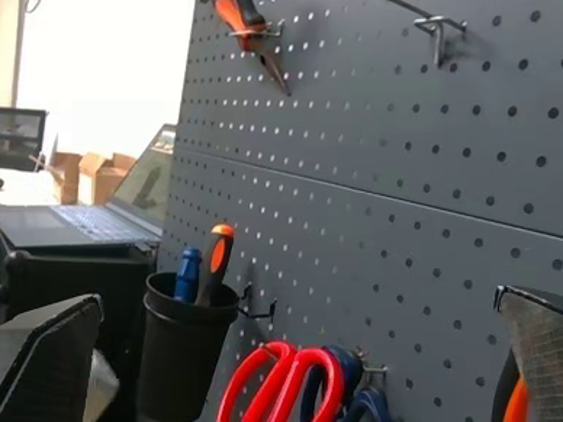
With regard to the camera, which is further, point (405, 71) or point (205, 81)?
point (205, 81)

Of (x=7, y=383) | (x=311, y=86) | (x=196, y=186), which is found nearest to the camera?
(x=7, y=383)

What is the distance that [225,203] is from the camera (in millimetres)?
600

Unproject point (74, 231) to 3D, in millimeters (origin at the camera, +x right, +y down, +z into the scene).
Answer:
(-338, 33, 917)

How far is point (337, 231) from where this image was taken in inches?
16.64

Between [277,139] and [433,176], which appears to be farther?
[277,139]

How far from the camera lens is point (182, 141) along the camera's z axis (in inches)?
28.81

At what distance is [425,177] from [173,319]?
10.36 inches

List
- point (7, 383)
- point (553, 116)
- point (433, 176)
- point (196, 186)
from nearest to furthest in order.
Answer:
1. point (7, 383)
2. point (553, 116)
3. point (433, 176)
4. point (196, 186)

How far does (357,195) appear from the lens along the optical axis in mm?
408

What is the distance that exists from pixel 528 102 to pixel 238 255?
1.058 ft

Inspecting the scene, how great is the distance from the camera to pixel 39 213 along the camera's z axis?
101.4cm

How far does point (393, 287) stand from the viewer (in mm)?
365

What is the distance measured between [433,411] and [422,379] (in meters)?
0.019

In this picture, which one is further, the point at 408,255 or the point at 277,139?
the point at 277,139

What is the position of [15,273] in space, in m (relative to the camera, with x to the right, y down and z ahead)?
(-0.380, 0.089, 0.788)

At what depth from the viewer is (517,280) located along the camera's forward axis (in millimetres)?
291

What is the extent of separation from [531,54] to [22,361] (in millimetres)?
300

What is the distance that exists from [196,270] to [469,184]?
0.276 meters

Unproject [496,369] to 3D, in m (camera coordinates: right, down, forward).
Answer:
(0.110, 0.081, 0.292)

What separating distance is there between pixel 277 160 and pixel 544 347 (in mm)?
430

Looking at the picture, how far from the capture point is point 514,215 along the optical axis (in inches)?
11.76

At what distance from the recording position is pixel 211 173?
643mm
